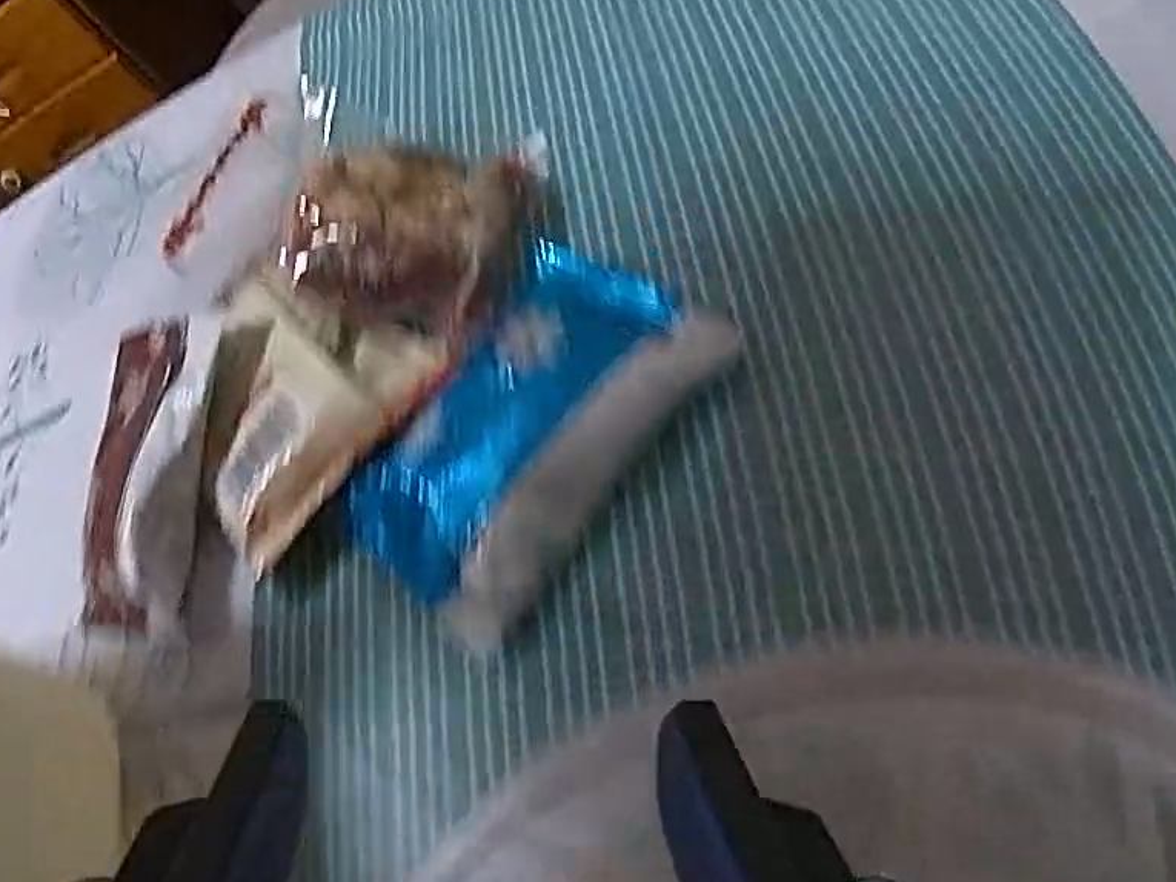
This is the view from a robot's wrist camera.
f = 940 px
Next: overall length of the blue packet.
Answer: 7.8 cm.
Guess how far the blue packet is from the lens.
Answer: 18.0 cm.
